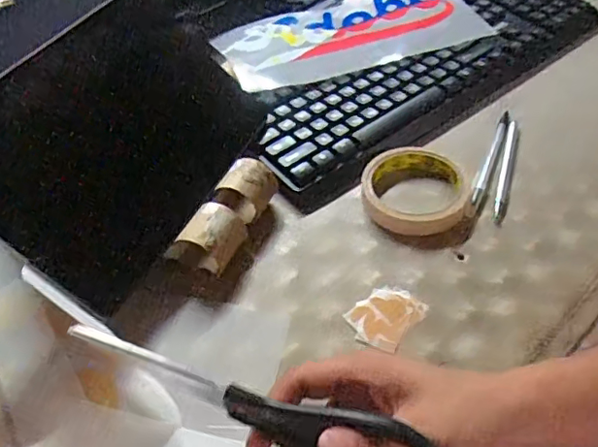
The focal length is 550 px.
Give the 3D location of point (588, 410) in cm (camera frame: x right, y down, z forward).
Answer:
(15.5, 10.0, 29.8)

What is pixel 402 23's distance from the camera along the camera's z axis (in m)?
0.65

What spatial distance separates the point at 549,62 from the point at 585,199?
0.22 m

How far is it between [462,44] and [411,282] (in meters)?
0.31

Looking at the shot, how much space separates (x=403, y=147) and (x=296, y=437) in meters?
0.32

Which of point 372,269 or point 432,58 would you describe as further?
point 432,58

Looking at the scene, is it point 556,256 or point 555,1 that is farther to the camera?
point 555,1

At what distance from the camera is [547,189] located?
49.4cm

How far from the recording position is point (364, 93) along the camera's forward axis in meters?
0.56

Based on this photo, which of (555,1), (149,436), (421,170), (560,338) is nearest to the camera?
(149,436)

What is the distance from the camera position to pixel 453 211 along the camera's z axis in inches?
18.08

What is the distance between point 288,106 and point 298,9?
207 mm

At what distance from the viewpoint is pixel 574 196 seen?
1.591 ft

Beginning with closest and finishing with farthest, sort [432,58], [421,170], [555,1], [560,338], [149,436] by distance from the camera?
[149,436]
[560,338]
[421,170]
[432,58]
[555,1]

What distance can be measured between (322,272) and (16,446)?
0.797 feet

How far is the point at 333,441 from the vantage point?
243 mm

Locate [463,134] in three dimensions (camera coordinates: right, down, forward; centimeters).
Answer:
(16.1, -8.7, 54.3)

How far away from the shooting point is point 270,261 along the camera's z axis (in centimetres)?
45.3

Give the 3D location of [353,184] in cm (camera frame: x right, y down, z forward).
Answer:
(5.0, -3.6, 50.7)

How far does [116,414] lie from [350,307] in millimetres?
179

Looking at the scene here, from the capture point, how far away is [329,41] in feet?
2.04

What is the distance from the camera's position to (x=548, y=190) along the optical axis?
19.37 inches

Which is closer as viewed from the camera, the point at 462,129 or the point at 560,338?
the point at 560,338
